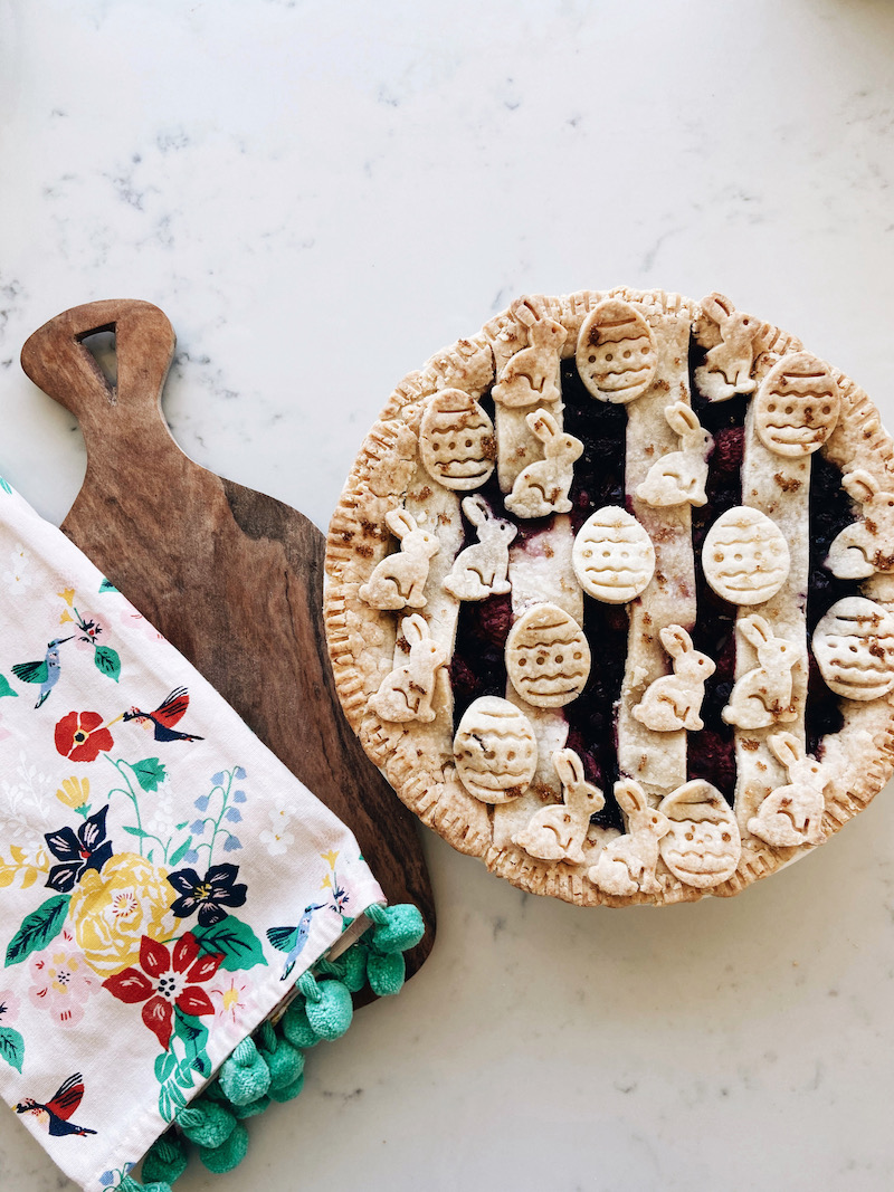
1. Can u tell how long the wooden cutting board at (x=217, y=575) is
Somewhere around 34.6cm.
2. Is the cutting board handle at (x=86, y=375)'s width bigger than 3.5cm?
yes
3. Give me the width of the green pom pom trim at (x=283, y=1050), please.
About 2.7cm.
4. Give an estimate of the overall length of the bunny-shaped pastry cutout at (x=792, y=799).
Around 4.3cm long.
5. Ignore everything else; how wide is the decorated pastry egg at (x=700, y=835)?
It's about 3.2cm across.
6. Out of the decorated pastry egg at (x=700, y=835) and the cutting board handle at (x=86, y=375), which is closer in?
The decorated pastry egg is nearer the lens.
